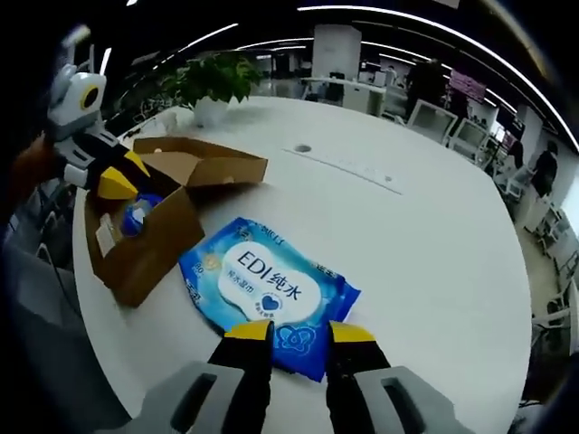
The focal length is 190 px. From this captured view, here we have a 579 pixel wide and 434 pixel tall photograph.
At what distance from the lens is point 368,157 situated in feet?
1.399

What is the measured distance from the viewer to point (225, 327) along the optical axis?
0.149m

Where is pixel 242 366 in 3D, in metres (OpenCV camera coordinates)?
(-0.022, 0.054, 0.061)

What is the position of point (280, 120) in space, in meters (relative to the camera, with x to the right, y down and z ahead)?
(-0.064, -0.398, 0.596)

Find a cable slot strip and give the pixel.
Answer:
[349, 164]

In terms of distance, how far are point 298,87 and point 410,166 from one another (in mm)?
4879

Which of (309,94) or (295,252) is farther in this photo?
(309,94)

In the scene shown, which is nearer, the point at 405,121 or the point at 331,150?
the point at 331,150

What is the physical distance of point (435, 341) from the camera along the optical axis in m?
0.160

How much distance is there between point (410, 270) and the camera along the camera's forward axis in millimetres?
227

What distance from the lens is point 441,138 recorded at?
135.2cm

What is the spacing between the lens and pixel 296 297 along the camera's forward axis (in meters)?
0.171

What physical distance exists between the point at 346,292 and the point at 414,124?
194.0 centimetres

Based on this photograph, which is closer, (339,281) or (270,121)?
(339,281)

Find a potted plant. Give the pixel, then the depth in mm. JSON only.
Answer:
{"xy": [217, 81], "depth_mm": 450}

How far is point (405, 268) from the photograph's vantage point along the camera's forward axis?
230mm

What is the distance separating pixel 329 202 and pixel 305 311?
196 mm

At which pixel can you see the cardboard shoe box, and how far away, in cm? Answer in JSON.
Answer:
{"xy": [148, 238], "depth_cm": 17.0}

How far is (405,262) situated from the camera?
9.28 inches

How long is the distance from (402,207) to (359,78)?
5.531 meters

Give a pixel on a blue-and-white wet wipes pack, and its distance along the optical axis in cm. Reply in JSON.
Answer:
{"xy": [266, 289], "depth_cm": 17.3}
